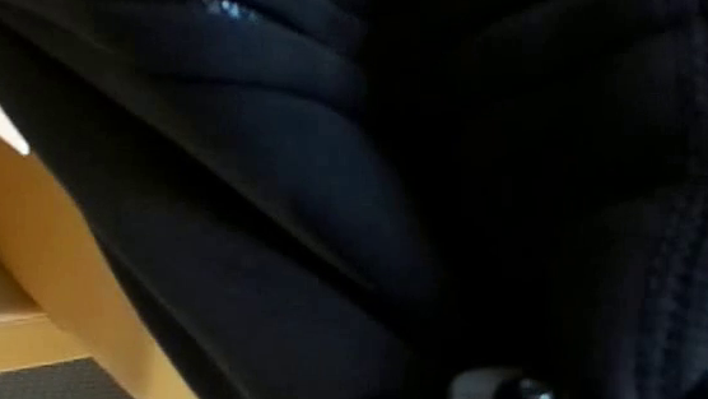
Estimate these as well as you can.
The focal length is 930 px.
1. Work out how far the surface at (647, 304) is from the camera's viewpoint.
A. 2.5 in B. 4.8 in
B
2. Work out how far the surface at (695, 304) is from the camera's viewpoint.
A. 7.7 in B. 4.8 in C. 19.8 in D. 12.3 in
B
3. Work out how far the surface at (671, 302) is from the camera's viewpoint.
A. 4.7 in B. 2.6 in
A
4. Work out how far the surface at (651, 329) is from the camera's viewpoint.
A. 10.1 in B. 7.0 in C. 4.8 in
C
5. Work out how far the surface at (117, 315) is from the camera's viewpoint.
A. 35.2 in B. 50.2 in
A
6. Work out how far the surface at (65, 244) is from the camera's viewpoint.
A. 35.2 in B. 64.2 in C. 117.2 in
A
